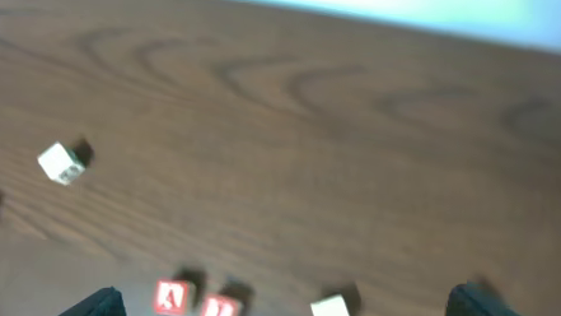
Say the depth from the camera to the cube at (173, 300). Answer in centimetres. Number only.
39.9

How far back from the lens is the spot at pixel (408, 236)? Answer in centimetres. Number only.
41.9

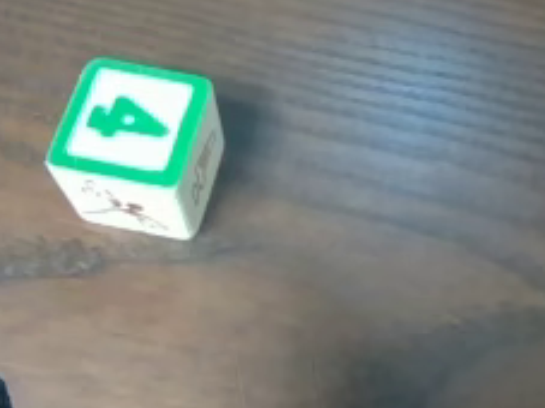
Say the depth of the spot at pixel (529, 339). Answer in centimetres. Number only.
18.2

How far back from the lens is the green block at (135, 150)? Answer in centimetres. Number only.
17.5

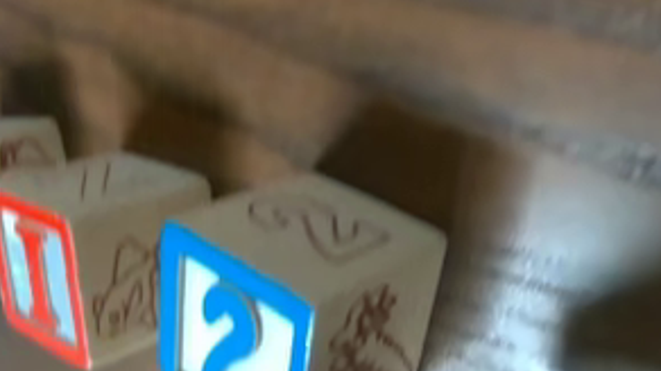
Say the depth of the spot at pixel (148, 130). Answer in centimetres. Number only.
15.5

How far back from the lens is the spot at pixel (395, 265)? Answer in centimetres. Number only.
10.0

